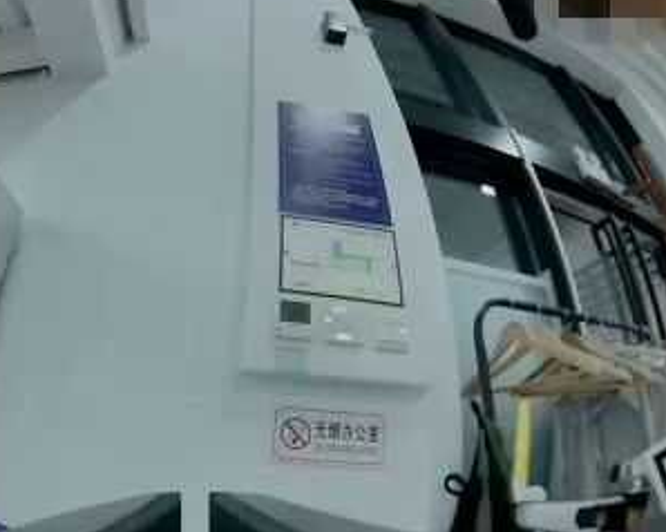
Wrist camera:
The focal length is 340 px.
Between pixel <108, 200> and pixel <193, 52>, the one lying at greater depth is pixel <193, 52>.
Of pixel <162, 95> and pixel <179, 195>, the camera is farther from pixel <162, 95>.
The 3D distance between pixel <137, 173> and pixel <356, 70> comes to 95.5 cm.
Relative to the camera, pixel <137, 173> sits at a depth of 82.4 cm.
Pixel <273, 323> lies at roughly 69.6 cm from the camera.
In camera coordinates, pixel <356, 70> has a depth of 133.5 cm.
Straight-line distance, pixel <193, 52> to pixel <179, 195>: 77.5 cm.
